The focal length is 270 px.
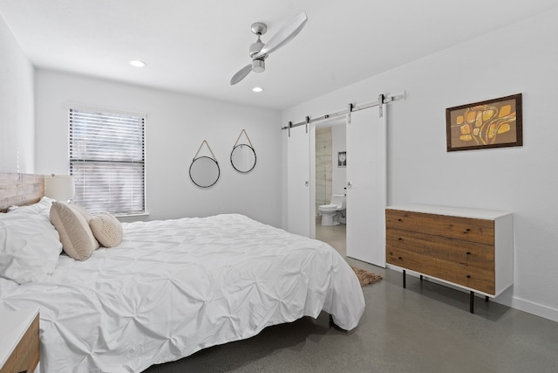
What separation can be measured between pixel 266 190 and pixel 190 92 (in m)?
2.17

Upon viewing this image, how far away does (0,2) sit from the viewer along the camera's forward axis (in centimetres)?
209

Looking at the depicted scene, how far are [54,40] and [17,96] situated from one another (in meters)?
0.64

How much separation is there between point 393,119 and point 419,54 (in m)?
0.75

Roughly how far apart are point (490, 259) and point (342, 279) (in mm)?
1261

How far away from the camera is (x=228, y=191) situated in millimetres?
4844

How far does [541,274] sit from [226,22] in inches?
136

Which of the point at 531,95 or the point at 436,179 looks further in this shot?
the point at 436,179

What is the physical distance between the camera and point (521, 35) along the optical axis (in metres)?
2.42

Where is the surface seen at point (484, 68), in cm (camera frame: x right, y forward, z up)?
(199, 266, 114)

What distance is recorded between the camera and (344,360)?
5.84ft

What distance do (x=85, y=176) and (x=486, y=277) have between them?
4.64m

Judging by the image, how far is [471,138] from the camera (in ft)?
8.99

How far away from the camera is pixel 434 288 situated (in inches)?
115

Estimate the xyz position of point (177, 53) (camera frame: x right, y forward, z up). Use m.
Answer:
(-1.09, 2.95, 1.43)

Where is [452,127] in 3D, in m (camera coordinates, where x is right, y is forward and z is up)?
(1.83, 2.88, 0.62)

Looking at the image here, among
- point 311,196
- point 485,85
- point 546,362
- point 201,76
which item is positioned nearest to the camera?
point 546,362

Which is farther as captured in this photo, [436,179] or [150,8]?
[436,179]

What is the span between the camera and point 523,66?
2.42 m

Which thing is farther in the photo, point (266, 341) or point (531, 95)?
point (531, 95)

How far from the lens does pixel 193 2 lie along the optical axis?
2.10m

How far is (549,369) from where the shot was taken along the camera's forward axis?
5.56 ft

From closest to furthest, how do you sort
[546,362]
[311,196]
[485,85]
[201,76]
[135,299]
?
[135,299] < [546,362] < [485,85] < [201,76] < [311,196]
